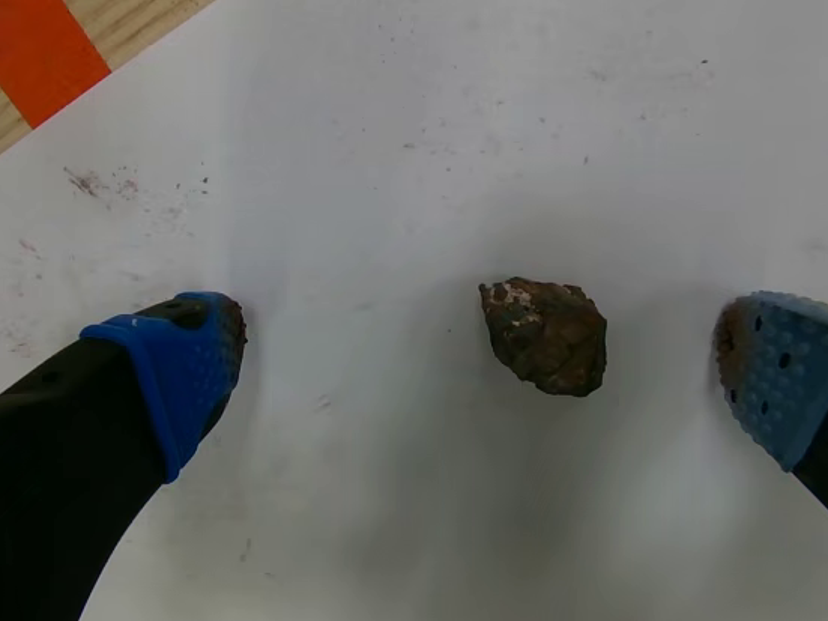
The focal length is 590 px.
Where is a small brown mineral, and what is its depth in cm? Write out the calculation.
Position in the image: (549, 331)
Opposite edges: (490, 334), (604, 338)
Span in the image = sqrt((604 - 490)^2 + (338 - 334)^2) = 114 px
Physical span ≈ 1.9 cm
Depth = focal length * physical span / span in the image = 590 * 1.9 / 114 = 9.8 cm
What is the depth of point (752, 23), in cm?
9.5
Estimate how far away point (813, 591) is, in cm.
14.0
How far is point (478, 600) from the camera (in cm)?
14.6
